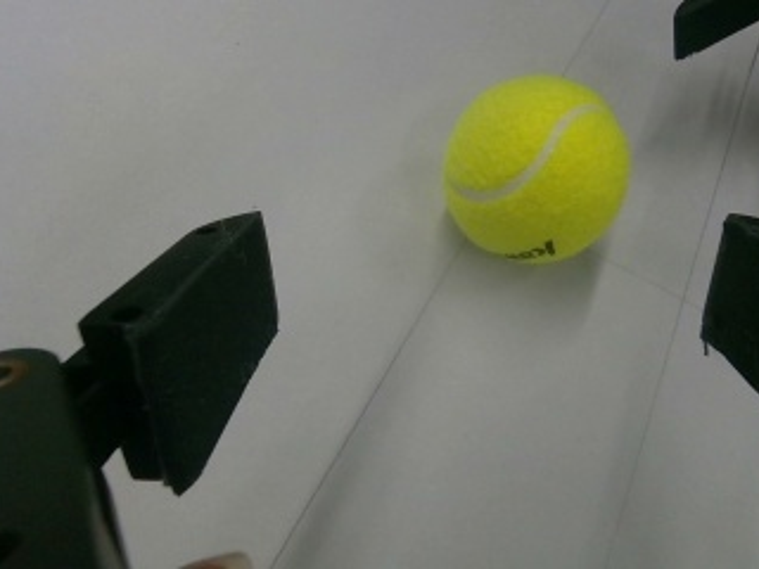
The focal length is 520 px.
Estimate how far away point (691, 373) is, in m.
0.201
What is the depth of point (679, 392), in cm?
19.6
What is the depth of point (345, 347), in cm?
17.9
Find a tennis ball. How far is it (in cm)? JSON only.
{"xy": [537, 160], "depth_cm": 15.7}
